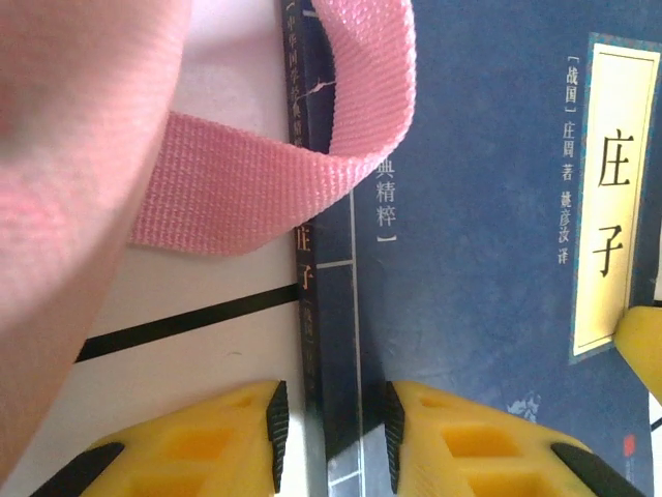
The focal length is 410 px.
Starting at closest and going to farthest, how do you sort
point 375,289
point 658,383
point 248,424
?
point 248,424 → point 375,289 → point 658,383

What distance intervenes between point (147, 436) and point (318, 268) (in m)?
0.04

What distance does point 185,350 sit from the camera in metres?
0.08

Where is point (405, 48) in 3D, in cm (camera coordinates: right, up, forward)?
(1.2, 3.2, 6.3)

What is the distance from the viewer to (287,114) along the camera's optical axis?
8.5 centimetres

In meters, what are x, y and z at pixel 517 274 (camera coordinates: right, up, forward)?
(0.051, -0.006, 0.111)

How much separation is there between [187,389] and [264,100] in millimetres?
62

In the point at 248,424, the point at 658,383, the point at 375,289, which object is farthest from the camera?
the point at 658,383

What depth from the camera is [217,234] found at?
2.93 inches

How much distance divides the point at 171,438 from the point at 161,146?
0.05 metres

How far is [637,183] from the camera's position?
12.8cm

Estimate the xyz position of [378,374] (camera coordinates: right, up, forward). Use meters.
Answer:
(0.011, -0.028, 0.093)

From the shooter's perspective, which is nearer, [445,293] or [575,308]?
[445,293]

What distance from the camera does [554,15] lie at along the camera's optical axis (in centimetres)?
10.4

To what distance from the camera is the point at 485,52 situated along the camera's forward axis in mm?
96

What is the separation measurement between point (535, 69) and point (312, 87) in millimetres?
63

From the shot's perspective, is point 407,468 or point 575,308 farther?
point 575,308

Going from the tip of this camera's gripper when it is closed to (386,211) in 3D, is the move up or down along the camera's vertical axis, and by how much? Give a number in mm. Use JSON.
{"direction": "up", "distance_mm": 43}

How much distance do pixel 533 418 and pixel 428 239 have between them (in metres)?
0.07

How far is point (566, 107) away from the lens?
110 mm

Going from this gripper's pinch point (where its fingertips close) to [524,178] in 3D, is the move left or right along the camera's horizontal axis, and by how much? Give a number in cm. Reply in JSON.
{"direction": "right", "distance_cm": 5.0}

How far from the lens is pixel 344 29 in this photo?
70 mm

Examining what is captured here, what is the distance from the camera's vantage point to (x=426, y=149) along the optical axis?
3.61 inches

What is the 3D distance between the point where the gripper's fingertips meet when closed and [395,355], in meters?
0.02

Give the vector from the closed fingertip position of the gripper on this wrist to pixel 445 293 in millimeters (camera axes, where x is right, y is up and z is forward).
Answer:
(27, 24, 6)

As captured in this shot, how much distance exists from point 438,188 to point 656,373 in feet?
0.29

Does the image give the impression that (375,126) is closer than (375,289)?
Yes
